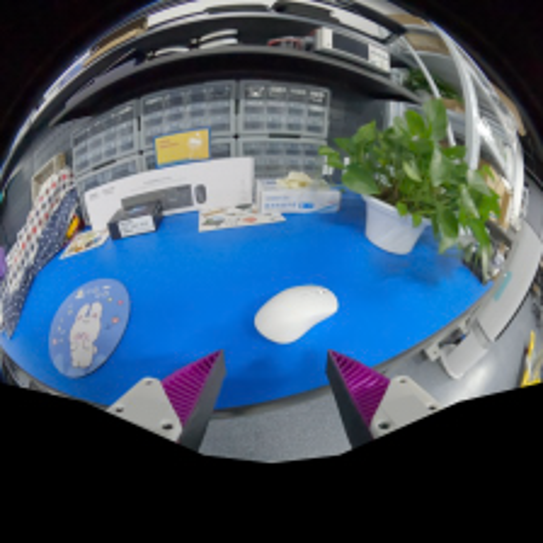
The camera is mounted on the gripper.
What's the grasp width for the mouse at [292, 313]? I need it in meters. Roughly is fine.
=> Around 0.06 m.
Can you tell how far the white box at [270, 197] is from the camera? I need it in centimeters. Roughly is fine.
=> Around 50 cm.
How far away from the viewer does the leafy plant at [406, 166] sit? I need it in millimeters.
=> Around 249 mm.
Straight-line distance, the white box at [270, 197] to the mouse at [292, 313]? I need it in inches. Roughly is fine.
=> Around 14 in.
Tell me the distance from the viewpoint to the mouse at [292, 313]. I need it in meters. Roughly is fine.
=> Around 0.25 m.
